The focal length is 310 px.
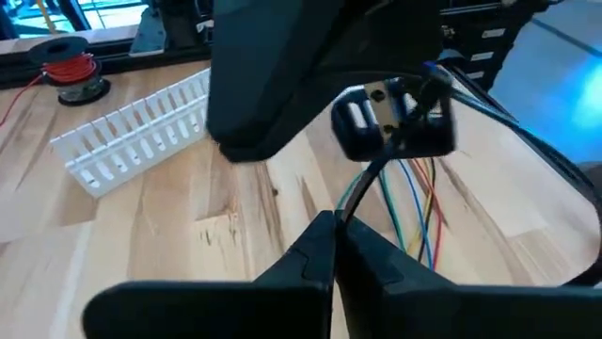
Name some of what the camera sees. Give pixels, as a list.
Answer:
- ziptie [372,174]

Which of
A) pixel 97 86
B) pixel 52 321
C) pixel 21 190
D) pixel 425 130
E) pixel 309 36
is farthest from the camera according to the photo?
pixel 97 86

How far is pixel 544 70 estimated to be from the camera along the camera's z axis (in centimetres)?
171.3

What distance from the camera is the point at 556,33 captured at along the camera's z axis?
201.1 centimetres

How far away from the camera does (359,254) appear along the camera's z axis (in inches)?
2.80

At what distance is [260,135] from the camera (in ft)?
0.231

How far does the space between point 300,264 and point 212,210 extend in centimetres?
23.7

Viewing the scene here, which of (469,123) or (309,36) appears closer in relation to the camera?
(309,36)

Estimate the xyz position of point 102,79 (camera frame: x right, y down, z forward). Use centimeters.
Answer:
(-27.9, -13.0, 41.8)

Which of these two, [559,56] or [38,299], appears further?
[559,56]

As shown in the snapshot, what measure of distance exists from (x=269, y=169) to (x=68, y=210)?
7.73 inches

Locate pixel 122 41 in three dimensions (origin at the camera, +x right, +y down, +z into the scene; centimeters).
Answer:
(-29.0, -21.1, 48.4)

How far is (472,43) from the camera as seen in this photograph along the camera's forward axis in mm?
546

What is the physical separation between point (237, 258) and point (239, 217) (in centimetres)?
4.0

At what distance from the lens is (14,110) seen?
398 mm

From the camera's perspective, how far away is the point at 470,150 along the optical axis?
13.13 inches

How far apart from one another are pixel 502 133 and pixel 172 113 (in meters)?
0.369

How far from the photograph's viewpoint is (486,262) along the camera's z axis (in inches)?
9.77
